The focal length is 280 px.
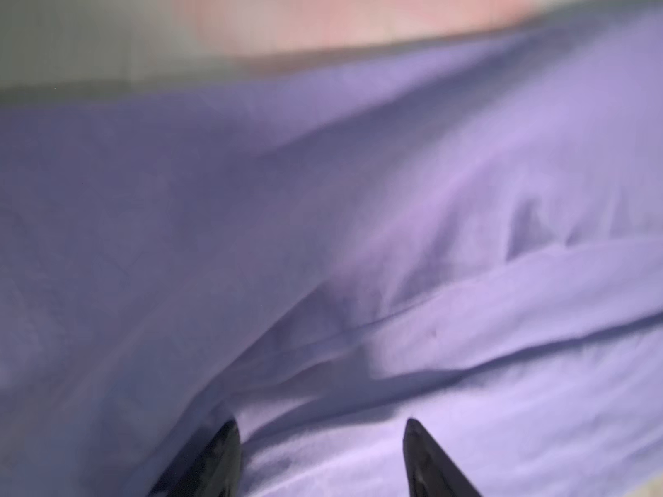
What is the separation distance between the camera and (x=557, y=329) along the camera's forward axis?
12.1cm

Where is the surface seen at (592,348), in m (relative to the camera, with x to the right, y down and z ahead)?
(0.118, 0.042, 0.128)

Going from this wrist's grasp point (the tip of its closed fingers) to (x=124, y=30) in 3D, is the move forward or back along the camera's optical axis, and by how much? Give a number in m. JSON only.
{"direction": "back", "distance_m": 0.019}

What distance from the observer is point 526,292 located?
11.0 centimetres

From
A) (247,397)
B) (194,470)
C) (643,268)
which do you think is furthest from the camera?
(643,268)

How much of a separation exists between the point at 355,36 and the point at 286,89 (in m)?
0.026

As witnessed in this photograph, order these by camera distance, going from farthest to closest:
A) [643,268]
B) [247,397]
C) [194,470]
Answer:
1. [643,268]
2. [247,397]
3. [194,470]

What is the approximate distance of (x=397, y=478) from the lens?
114 millimetres

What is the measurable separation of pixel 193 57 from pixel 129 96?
0.020 m

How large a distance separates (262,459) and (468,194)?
0.358ft

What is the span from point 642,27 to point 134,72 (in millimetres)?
169

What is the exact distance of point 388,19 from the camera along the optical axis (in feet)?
0.291

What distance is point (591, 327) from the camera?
0.419ft

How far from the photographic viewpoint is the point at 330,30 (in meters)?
0.085

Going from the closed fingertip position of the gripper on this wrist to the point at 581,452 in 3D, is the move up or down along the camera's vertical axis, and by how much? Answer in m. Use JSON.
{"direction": "down", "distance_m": 0.044}

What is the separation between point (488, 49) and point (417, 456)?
118 millimetres

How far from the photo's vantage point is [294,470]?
0.095m

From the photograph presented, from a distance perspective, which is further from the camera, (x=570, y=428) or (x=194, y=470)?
(x=570, y=428)

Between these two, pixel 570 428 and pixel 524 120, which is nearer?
pixel 524 120

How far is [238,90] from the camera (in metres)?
0.082

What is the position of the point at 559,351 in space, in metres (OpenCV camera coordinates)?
(0.101, 0.043, 0.125)

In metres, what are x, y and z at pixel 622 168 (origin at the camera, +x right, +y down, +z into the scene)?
(0.108, -0.028, 0.110)

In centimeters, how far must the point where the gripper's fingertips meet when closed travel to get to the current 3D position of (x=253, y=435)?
2.4

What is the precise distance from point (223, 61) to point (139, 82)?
0.022 meters

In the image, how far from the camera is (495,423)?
0.125 m

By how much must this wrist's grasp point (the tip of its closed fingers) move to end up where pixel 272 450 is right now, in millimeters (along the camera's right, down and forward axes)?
(-17, 10, 3)

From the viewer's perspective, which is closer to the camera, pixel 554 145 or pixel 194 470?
pixel 194 470
